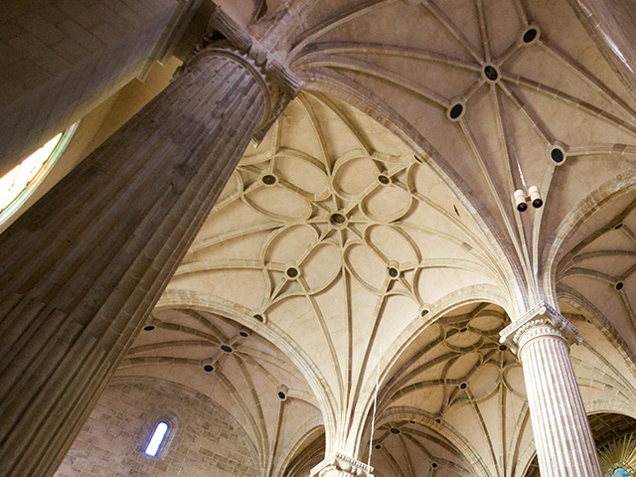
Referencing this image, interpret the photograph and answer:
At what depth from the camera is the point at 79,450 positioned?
12794 mm

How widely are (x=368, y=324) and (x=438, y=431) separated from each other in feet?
17.8

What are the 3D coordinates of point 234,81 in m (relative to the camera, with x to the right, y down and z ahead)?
(-0.93, -1.74, 5.76)

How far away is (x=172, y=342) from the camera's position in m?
15.2

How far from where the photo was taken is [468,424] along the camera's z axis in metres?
16.6

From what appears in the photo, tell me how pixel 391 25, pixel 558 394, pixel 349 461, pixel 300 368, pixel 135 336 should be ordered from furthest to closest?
pixel 300 368
pixel 349 461
pixel 391 25
pixel 558 394
pixel 135 336

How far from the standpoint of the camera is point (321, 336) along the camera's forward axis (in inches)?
559

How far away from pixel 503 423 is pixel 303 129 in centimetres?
1113

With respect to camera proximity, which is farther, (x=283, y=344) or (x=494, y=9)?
(x=283, y=344)

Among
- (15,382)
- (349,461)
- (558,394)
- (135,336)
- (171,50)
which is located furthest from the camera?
(349,461)

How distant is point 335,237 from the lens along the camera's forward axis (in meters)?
13.3

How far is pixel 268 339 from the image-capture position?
14.1 meters

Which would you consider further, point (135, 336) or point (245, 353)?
point (245, 353)

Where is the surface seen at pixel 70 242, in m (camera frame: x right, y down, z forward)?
(-1.60, 0.03, 3.35)

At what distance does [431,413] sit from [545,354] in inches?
356

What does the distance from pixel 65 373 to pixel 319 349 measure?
1158 centimetres

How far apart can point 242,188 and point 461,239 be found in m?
5.19

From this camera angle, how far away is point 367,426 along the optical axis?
13229 mm

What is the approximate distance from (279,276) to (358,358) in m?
3.02

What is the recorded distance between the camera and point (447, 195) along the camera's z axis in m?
11.3

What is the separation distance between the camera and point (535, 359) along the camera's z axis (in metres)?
8.29

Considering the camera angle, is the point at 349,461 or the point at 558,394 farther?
the point at 349,461

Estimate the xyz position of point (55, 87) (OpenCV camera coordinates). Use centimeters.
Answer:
(-173, -99, 342)
